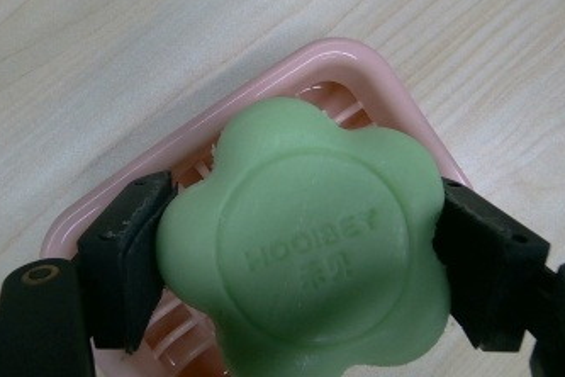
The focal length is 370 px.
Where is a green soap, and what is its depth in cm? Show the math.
Location: (296, 253)
Edges: (158, 237), (431, 237)
Size in pixels = 431 - 158 = 273 px
Physical size ~ 5.6 cm
Depth = focal length * physical size / size in pixels = 370 * 5.6 / 273 = 7.6 cm
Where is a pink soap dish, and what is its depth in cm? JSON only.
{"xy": [335, 75], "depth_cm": 12.4}
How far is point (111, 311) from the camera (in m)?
0.068
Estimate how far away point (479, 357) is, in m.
0.148
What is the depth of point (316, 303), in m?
0.072
